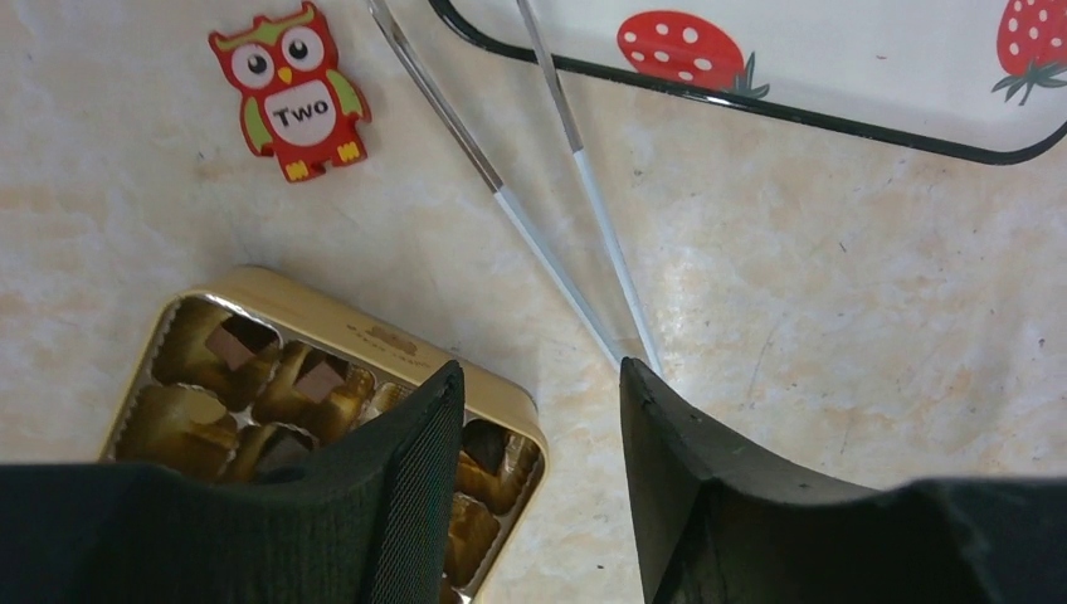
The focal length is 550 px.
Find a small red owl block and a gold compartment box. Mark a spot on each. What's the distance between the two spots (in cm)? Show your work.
Small red owl block: at (305, 107), depth ≈ 24.2 cm
Gold compartment box: at (272, 368), depth ≈ 23.8 cm
Difference across the image ≈ 11.7 cm
Depth difference = 24.2 - 23.8 = 0.4 cm
Total distance = sqrt(difference across the image^2 + depth difference^2) = sqrt(11.7^2 + 0.4^2) = 11.7 cm
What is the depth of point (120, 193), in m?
0.257
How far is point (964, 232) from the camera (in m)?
0.316
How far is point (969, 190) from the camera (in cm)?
31.1
